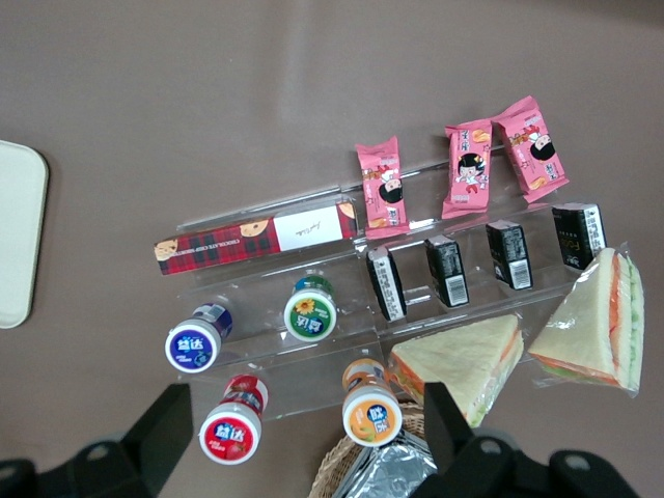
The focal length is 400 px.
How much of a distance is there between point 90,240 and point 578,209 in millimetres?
636

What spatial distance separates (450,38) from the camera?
1.762 ft

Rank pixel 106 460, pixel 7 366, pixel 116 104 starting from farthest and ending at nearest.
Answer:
pixel 7 366, pixel 116 104, pixel 106 460

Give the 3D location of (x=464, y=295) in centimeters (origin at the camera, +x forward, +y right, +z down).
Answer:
(44.7, 14.3, 5.1)

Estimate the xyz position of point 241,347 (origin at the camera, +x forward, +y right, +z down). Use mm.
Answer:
(553, -132, 135)

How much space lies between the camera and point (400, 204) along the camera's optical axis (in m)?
0.507

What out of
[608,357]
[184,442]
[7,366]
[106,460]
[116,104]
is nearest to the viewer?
[106,460]

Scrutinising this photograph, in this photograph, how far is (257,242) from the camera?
1.523 ft

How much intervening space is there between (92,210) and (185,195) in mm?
135

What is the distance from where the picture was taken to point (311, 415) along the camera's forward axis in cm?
61.7

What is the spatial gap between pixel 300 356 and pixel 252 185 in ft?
0.815

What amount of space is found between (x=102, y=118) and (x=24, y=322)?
12.74 inches

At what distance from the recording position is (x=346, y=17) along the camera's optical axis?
0.532 meters

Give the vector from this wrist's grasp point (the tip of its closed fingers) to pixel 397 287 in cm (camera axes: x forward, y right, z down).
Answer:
(29.0, 7.8, -1.1)

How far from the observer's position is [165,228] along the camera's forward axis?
57.1 centimetres

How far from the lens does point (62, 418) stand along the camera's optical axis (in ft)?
2.007

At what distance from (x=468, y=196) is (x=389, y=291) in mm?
169

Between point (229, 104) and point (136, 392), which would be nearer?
point (229, 104)

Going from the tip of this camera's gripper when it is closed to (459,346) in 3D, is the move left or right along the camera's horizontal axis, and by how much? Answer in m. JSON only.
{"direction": "right", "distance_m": 0.135}

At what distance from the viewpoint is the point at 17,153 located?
21.64 inches

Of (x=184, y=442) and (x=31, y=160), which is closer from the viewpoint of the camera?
(x=184, y=442)

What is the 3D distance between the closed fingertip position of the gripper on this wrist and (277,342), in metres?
0.409

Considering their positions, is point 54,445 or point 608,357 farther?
point 54,445

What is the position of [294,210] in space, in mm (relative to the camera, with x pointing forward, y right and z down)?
(485, -51, -48)

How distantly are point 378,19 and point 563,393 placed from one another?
61.9 centimetres

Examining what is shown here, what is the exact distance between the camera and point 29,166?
1.812 ft

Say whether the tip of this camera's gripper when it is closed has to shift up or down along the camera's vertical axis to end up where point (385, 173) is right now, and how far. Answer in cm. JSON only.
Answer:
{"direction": "up", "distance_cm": 14.8}
